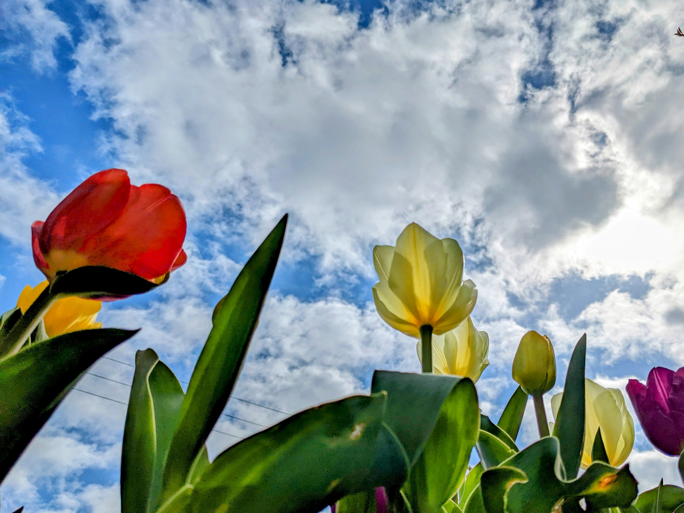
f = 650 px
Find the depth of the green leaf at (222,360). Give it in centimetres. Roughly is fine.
25 centimetres
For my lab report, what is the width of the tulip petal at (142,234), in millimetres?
44 millimetres
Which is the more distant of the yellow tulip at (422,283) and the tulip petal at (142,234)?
The yellow tulip
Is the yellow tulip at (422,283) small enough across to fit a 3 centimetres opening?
No
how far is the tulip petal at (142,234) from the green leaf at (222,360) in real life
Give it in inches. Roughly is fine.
3 inches
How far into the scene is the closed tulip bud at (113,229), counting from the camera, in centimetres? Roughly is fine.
29 centimetres
